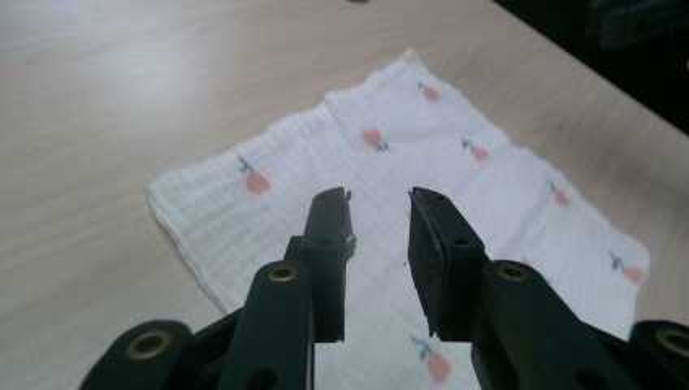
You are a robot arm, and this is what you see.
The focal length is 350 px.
Camera-to-spot at (293, 41) range, in m?
About 0.322 m.
Camera-to-cloth at (455, 179) range, in m?
About 0.275 m.
Camera-to-spot at (525, 124) range, in m?
About 0.353 m.
Camera-to-spot at (610, 171) range, in m?
About 0.347 m.
Camera-to-spot at (538, 151) range, in m?
About 0.331 m.
Camera-to-spot at (345, 17) range, in m?
About 0.375 m.
What's the depth of the spot at (385, 298) in this frame, in m?
It's about 0.200 m away.
